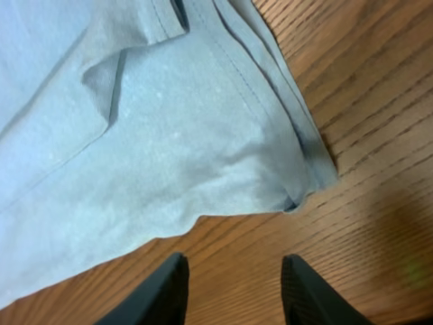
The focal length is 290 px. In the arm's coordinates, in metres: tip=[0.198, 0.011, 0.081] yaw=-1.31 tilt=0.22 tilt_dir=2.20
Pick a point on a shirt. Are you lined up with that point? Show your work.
Shirt: pixel (299, 176)
Going straight down, the gripper lands at: (264, 155)
Gap right in the image ≈ 0.021 m
Gap up in the image ≈ -0.012 m
Image right, in the arm's axes = (cos(yaw), sin(yaw)) = (cos(-1.31), sin(-1.31)) = (0.258, -0.966)
Image up, in the arm's axes = (-sin(yaw), cos(yaw)) = (0.966, 0.258)
Move = gap right × image right + gap up × image up = 0.021 × (0.258, -0.966) + (-0.012) × (0.966, 0.258) = (-0.006, -0.023) m
New position = tip + move = (0.198, 0.011) + (-0.006, -0.023) = (0.192, -0.012) m
Length of the move = √((-0.006)² + (-0.023)²) = 0.024 m
Lined up (within 0.02 m)? 0.024 ≥ 0.02, so no
